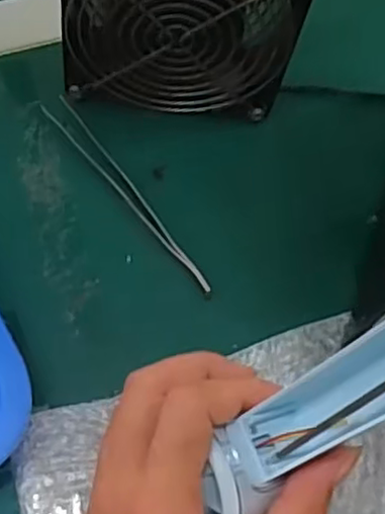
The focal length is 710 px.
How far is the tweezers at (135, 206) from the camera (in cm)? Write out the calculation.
Edge pixels: (59, 99), (211, 291)
Physical span across the line of sight ≈ 13.3 cm
Apparent span = sqrt((211 - 59)^2 + (291 - 99)^2) = 245 px
Distance from the camera = focal length * physical span / apparent span = 710 * 13.3 / 245 = 38.5 cm
